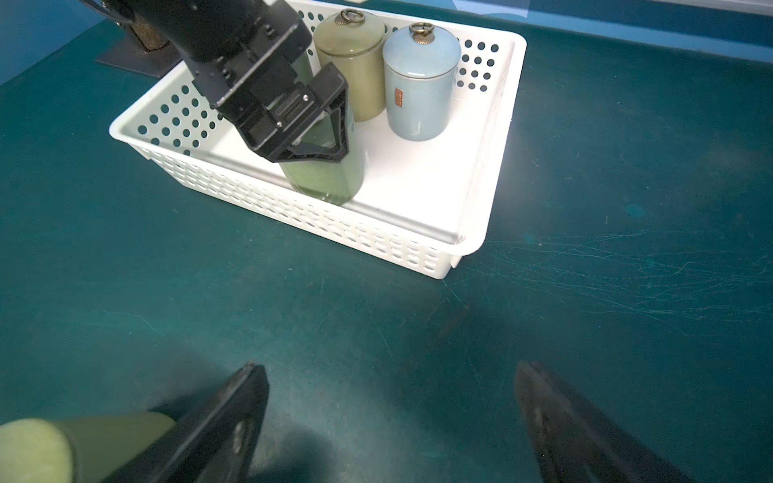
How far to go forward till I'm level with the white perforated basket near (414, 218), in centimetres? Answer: 20.3 centimetres
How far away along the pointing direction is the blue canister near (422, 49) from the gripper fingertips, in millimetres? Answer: 252 millimetres
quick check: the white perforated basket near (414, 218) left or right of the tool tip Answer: right
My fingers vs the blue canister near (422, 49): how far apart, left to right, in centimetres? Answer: 3.3 centimetres right
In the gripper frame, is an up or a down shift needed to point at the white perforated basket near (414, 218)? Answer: down
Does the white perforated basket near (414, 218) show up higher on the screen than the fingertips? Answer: yes
